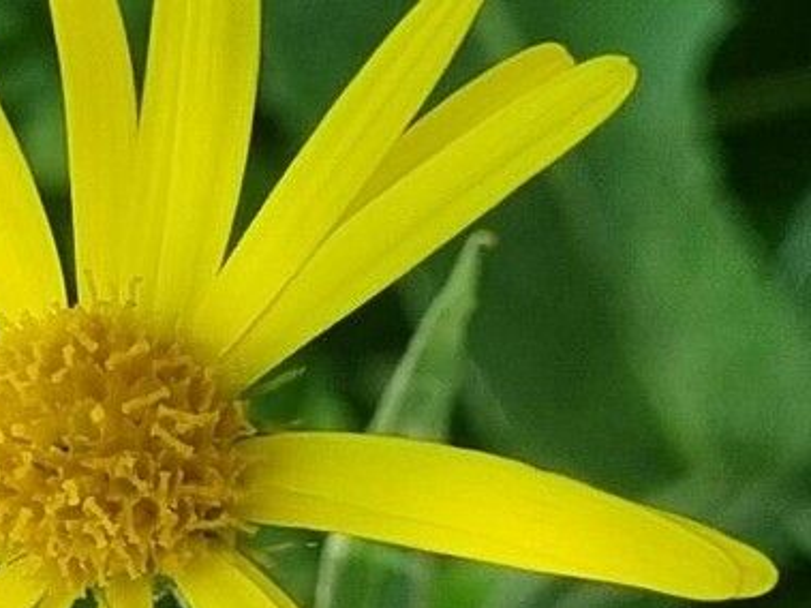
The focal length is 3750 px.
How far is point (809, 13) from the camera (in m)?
0.184
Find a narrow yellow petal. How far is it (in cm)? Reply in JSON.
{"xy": [491, 514], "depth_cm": 12.5}
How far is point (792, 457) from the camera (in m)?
0.171
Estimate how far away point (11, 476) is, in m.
0.133
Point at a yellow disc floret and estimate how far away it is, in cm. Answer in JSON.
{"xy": [93, 446], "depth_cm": 13.3}
